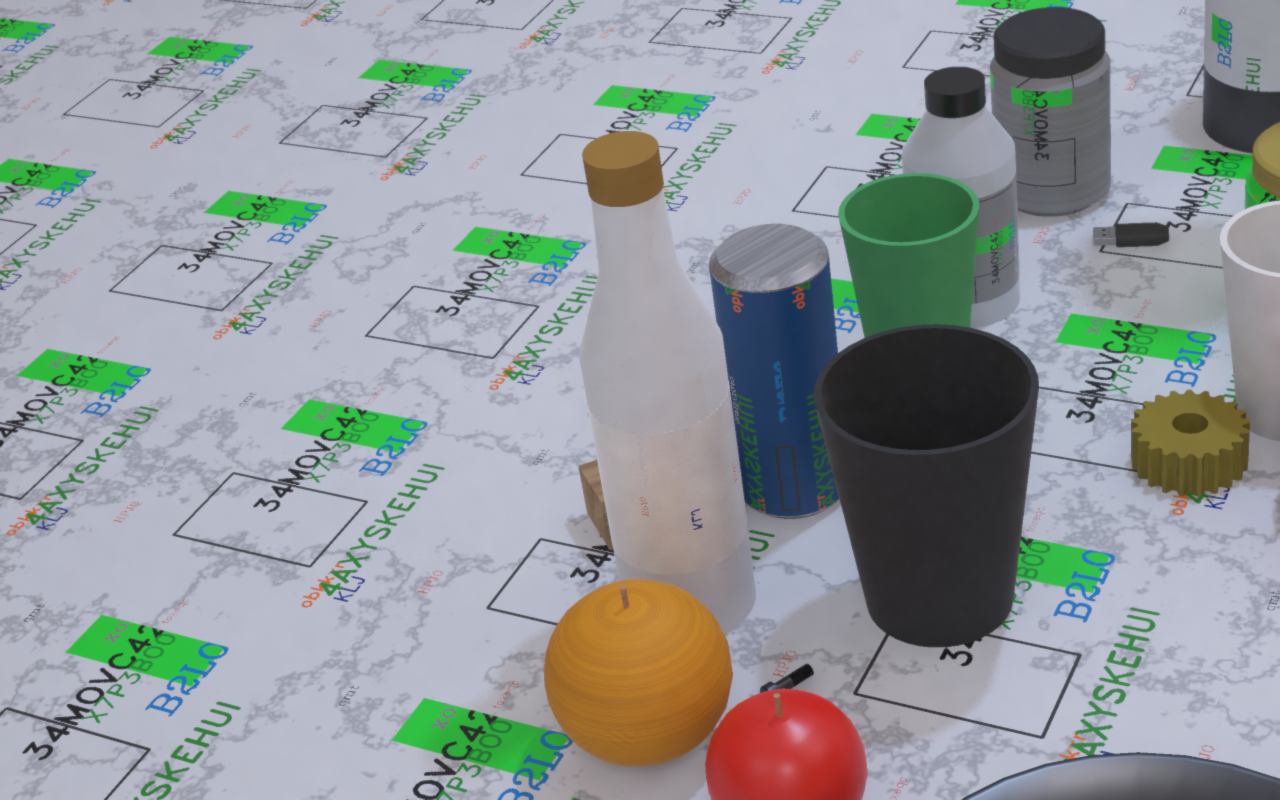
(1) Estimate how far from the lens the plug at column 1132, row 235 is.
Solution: 1152 mm
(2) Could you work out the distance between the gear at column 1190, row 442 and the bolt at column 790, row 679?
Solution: 223 mm
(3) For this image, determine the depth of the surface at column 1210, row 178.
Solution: 1203 mm
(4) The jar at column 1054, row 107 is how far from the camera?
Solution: 1146 mm
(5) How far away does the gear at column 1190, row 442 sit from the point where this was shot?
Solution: 978 mm
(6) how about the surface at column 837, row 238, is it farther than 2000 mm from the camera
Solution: no
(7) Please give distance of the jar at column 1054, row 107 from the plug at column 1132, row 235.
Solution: 80 mm
